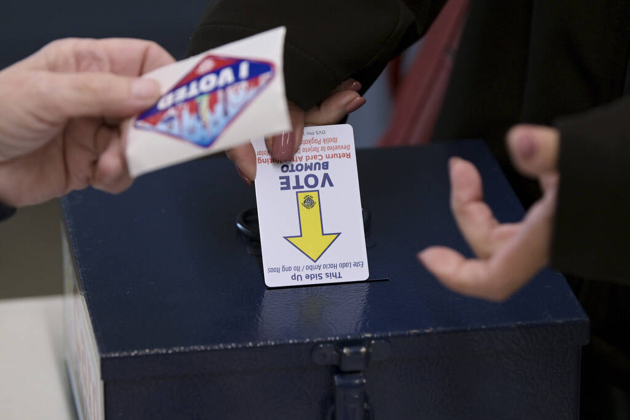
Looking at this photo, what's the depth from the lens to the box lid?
69.2 centimeters.
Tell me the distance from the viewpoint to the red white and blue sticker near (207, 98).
58.3 centimeters.
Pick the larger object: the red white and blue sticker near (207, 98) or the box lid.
The box lid.
